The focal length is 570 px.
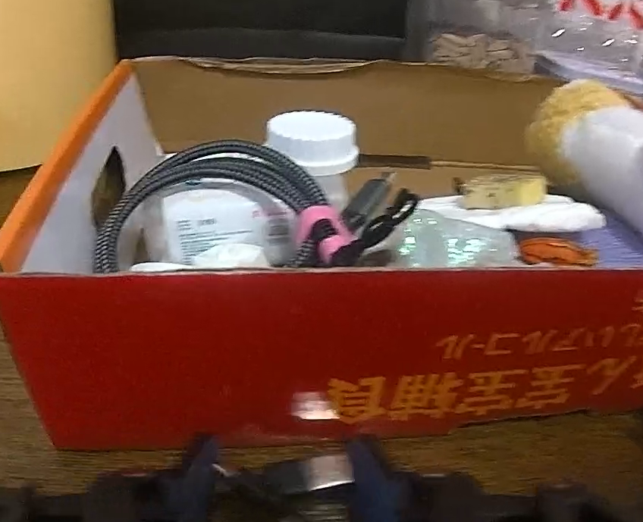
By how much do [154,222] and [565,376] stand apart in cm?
15.7

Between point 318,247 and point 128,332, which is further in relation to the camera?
point 318,247

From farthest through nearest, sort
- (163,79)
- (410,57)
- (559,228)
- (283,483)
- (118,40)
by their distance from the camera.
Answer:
(410,57), (118,40), (163,79), (559,228), (283,483)

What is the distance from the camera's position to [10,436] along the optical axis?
16.1 centimetres

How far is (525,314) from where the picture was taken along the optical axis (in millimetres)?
145

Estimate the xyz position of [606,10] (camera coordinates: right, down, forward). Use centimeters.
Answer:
(29.3, -26.1, 48.9)

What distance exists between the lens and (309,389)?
152 millimetres

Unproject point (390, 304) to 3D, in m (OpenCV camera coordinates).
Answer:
(0.017, 0.010, 0.136)

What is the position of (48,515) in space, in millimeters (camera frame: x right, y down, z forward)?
(-44, 41, 78)

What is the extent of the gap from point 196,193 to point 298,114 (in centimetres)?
5.9

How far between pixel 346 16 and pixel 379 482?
41.0 cm

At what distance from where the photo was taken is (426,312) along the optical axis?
0.457ft

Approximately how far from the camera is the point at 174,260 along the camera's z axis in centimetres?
21.4

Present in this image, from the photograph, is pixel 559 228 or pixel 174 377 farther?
pixel 559 228

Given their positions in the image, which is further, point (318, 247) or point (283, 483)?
point (318, 247)

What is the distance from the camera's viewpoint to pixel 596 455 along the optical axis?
0.171 meters

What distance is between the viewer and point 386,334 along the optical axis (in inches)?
5.59

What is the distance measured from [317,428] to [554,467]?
8.1 centimetres

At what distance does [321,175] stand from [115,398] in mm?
123

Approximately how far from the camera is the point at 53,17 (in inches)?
11.78

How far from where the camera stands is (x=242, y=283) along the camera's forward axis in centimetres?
12.7

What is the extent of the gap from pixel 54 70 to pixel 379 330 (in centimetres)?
28.7

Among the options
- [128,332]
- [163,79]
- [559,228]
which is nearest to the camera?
[128,332]
